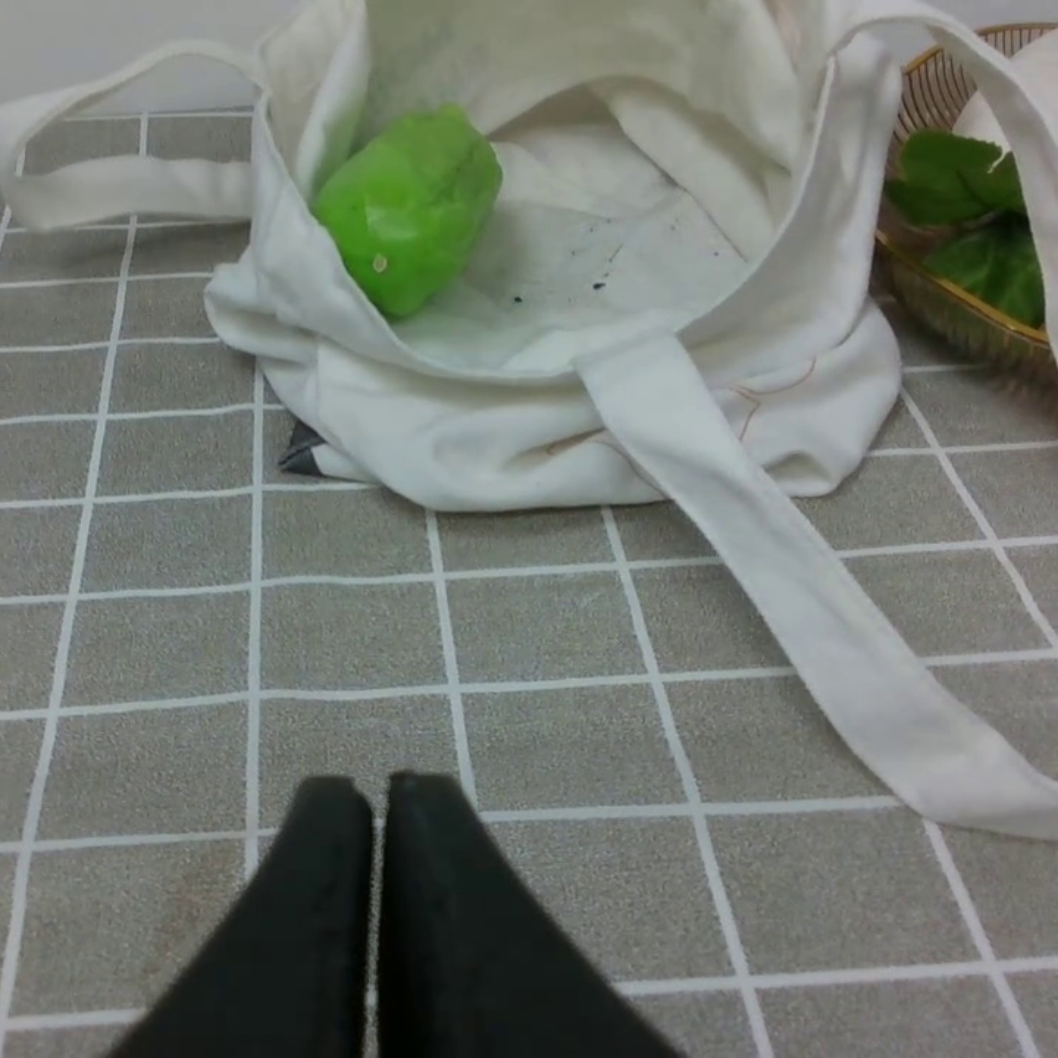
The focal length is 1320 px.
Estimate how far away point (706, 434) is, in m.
0.28
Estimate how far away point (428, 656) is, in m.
0.30
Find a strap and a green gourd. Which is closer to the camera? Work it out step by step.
Strap: pixel (801, 619), depth ~ 27.3 cm
Green gourd: pixel (412, 206), depth ~ 34.1 cm
Depths: 27.3 < 34.1
Closer: strap
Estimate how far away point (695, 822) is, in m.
0.27
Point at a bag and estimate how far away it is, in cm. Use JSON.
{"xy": [565, 426], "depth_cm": 32.0}
